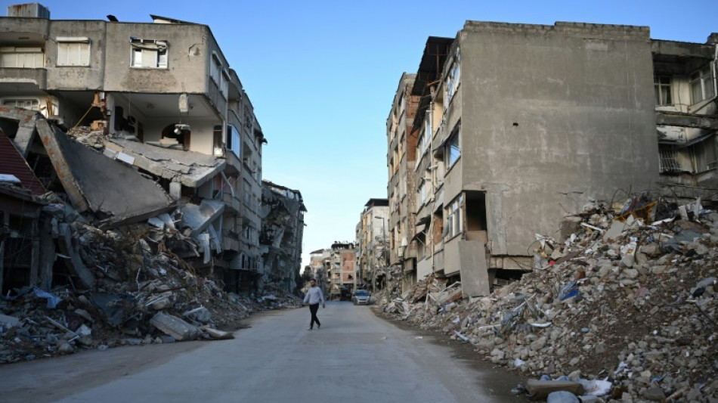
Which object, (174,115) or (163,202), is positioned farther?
(174,115)

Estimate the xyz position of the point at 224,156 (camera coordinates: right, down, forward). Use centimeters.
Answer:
(-825, -277, 3459)

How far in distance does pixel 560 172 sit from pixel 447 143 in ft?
18.2

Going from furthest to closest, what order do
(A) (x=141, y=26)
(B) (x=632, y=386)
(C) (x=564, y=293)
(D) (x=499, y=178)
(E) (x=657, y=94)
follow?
1. (A) (x=141, y=26)
2. (E) (x=657, y=94)
3. (D) (x=499, y=178)
4. (C) (x=564, y=293)
5. (B) (x=632, y=386)

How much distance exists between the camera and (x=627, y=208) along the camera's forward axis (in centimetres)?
1794

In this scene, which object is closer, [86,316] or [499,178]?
[86,316]

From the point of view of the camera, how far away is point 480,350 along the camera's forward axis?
12336 mm

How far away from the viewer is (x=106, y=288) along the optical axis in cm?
1596

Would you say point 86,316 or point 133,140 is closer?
point 86,316

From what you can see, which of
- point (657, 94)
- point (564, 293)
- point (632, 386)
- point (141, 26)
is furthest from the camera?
point (141, 26)

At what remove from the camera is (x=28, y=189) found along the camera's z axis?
15.5 metres

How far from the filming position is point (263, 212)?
2212 inches

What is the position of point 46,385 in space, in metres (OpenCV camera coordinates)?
(-4.36, 2.56, 7.89)

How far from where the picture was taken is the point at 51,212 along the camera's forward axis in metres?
14.7

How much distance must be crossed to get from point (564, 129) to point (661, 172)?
603cm

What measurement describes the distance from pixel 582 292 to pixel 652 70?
16.8 metres

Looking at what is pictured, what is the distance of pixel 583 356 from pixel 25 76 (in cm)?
3256

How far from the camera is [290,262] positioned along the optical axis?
69938mm

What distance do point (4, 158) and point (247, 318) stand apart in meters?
12.0

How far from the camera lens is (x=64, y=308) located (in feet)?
44.5

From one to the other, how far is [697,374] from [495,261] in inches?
610

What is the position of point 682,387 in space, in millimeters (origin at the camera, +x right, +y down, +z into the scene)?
(3640, 2090, 6359)

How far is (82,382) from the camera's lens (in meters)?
8.13
